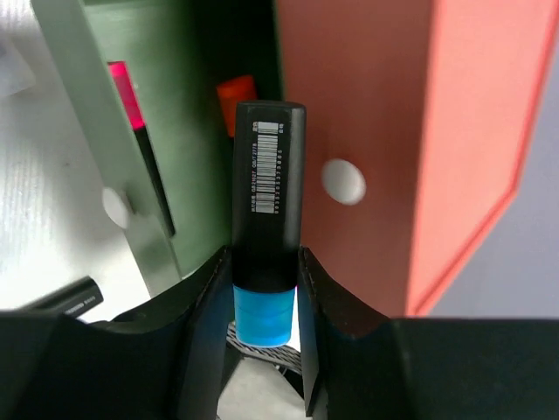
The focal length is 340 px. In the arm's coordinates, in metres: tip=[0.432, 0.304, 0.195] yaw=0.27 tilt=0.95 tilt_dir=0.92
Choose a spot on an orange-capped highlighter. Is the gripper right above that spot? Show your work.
Orange-capped highlighter: pixel (238, 89)
Spot straight below the gripper: (155, 203)
Gap right in the image ≈ 0.055 m
Gap up in the image ≈ 0.065 m
Image right, in the arm's axes = (cos(yaw), sin(yaw)) = (cos(0.27), sin(0.27)) = (0.964, 0.267)
Image up, in the arm's axes = (-sin(yaw), cos(yaw)) = (-0.267, 0.964)
Move = gap right × image right + gap up × image up = 0.055 × (0.964, 0.267) + 0.065 × (-0.267, 0.964) = (0.036, 0.077) m
Goal = tip + move = (0.432, 0.304) + (0.036, 0.077) = (0.468, 0.381) m
Distance to move = √(0.036² + 0.077²) = 0.085 m
Lined up (within 0.02 m)? 0.085 ≥ 0.02, so no
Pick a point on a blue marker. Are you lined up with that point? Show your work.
Blue marker: pixel (268, 161)
Spot straight below the gripper: (155, 203)
Gap right in the image ≈ -0.008 m, ignoring height (the point only appears right of the landing spot because of the viewpoint)
Gap up in the image ≈ 0.044 m
Image right, in the arm's axes = (cos(yaw), sin(yaw)) = (cos(0.27), sin(0.27)) = (0.964, 0.267)
Image up, in the arm's axes = (-sin(yaw), cos(yaw)) = (-0.267, 0.964)
Move = gap right × image right + gap up × image up = -0.008 × (0.964, 0.267) + 0.044 × (-0.267, 0.964) = (-0.019, 0.040) m
Goal = tip + move = (0.432, 0.304) + (-0.019, 0.040) = (0.413, 0.344) m
Distance to move = √((-0.019)² + 0.040²) = 0.044 m
Lined up (within 0.02 m)? 0.044 ≥ 0.02, so no
